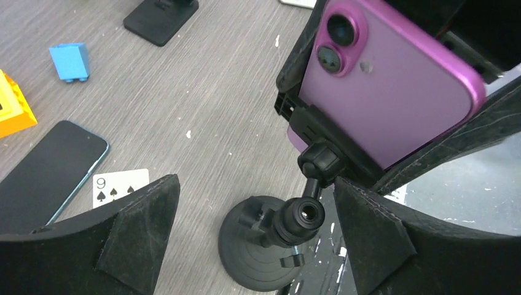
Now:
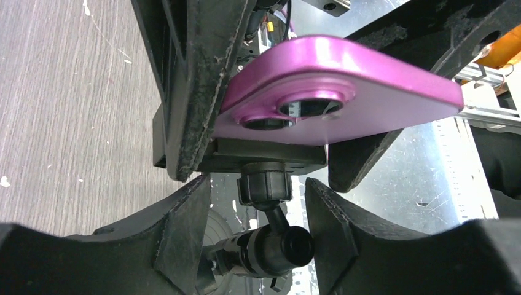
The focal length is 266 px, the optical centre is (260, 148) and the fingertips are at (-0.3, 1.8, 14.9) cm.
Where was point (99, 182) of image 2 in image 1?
[241, 160]
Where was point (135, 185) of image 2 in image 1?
[263, 175]
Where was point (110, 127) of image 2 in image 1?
[262, 125]
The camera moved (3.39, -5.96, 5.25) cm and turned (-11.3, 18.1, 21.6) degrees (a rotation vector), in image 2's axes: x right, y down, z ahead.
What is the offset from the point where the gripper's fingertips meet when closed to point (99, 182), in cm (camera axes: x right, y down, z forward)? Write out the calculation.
Same point in image 1: (241, 160)
Lens distortion: small
With the camera's turn undone = (241, 160) rotated by (11.3, -18.1, -21.6) degrees = (149, 130)
Parallax in y = 130 - 182 = -52 px
Pixels from centre = 130 - 148 = -18 px
Depth = (focal length · move down - pixels from centre · move ahead) / parallax = (266 · (-5.96) - (-18) · 5.25) / (-52) = (-1585.36 - (-94.5)) / (-52) = -1490.86 / (-52) = 28.7 cm
Right of the camera ≈ -17.5 cm
Down from the camera ≈ 3.7 cm
Offset = (right, down, depth) - fingertips = (-17.5, 3.7, 28.7) - (-0.3, 1.8, 14.9) = (-17.2, 1.9, 13.8) cm
If I closed now, would that point be between the fingertips? no
